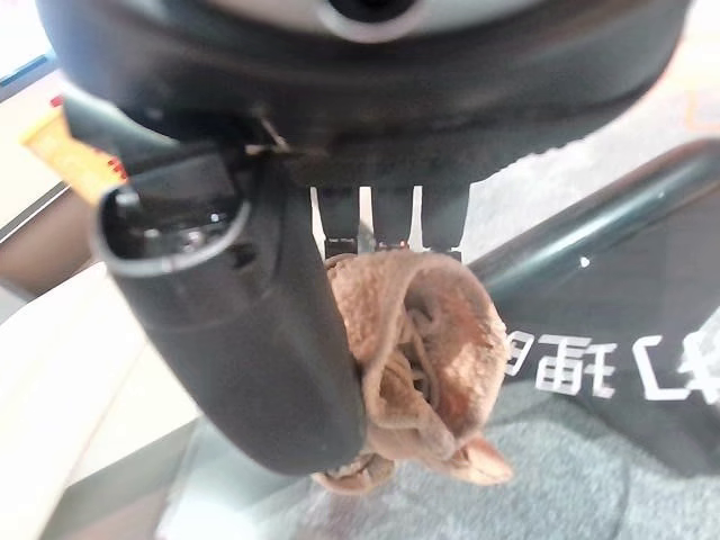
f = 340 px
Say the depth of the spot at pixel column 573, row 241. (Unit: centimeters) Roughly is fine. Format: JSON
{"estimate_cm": 19}
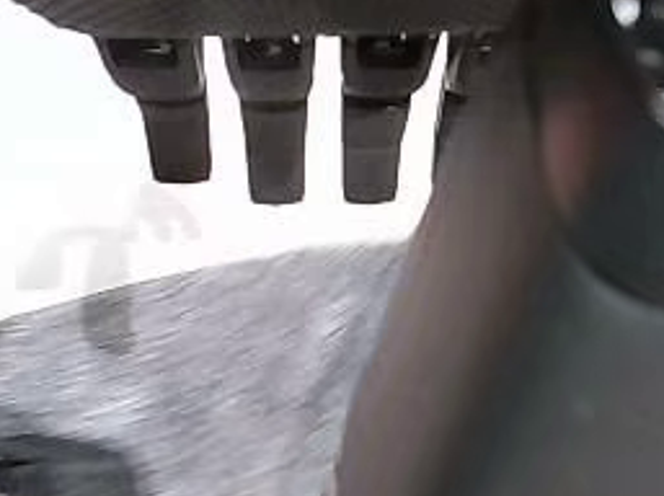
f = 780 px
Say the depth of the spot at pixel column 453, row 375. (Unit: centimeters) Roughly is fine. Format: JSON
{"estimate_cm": 7}
